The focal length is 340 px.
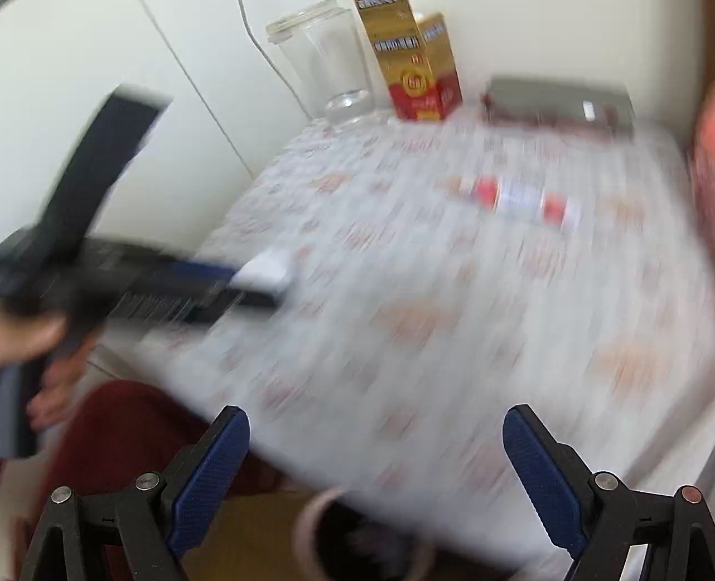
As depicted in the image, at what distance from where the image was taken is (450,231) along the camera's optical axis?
0.236 meters

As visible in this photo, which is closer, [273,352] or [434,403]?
[434,403]

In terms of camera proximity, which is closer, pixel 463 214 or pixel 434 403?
pixel 434 403

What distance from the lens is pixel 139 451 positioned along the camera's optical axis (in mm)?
298

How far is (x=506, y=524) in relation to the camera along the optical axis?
0.120 meters

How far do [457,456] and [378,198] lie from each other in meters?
0.213

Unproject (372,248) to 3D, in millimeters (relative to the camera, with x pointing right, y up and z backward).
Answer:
(11, 31, -251)

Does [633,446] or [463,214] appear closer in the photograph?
[633,446]

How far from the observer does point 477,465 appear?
14.2cm

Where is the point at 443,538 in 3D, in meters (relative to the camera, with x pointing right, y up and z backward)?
(0.041, -0.121, -0.131)

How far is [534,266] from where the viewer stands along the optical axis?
7.71 inches

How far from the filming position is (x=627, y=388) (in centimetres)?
13.2

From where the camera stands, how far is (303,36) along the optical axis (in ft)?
0.879

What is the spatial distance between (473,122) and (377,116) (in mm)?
116

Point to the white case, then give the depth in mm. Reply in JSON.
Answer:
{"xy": [266, 265], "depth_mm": 235}

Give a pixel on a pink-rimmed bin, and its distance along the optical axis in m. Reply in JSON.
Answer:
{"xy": [313, 523], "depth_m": 0.388}

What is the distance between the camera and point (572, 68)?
0.822ft

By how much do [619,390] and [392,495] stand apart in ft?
0.433

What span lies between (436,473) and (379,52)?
1.203 ft

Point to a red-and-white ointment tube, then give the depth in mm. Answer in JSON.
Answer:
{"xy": [520, 199], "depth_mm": 230}
